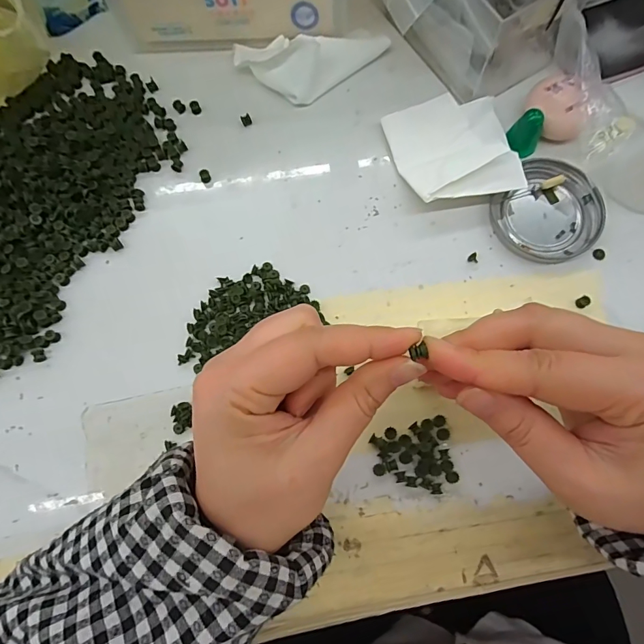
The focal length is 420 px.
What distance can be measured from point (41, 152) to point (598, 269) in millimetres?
408

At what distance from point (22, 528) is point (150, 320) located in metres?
0.15

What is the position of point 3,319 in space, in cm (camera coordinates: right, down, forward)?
(-20.6, 0.0, 28.4)

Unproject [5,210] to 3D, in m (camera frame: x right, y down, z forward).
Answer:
(-0.216, -0.074, 0.308)

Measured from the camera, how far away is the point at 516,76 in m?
0.34

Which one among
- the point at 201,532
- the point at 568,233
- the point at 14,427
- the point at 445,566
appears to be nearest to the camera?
the point at 201,532

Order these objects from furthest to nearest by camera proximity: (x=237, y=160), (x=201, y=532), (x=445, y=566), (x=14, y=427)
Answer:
(x=237, y=160) → (x=14, y=427) → (x=445, y=566) → (x=201, y=532)

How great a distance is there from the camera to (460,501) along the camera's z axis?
0.807ft

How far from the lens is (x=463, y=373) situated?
6.06 inches

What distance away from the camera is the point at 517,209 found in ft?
1.02

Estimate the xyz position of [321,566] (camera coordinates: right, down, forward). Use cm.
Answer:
(0.0, 10.8, 17.3)

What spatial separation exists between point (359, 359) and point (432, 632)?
1.052 ft

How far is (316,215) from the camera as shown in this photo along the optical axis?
0.31m

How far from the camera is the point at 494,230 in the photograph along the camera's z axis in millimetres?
304

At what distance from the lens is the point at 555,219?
0.30m

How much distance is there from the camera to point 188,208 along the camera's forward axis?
0.32 meters

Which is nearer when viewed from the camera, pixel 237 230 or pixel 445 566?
pixel 445 566

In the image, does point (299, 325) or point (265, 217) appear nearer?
point (299, 325)

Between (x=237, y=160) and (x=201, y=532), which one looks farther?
(x=237, y=160)

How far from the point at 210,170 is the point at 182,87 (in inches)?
3.07

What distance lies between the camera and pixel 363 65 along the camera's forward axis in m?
0.35

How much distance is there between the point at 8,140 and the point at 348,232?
0.26 meters

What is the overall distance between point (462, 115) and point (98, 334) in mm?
306
